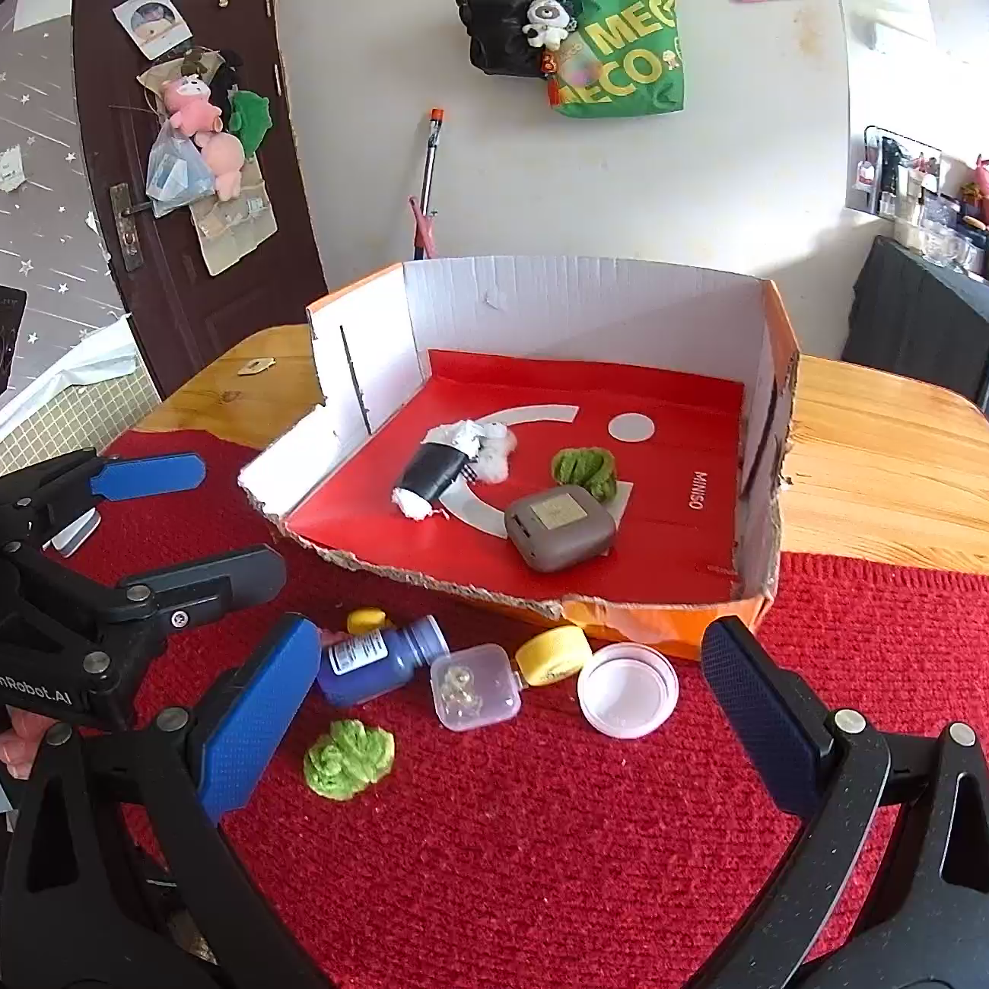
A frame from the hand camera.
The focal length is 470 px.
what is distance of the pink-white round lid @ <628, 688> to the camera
17.5 cm
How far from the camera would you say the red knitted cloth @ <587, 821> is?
14.0 cm
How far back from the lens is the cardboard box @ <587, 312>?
31.6 cm
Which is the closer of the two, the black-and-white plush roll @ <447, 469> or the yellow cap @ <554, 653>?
The yellow cap
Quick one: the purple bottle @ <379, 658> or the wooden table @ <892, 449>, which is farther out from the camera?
The wooden table
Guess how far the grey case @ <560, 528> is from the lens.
22.3 cm
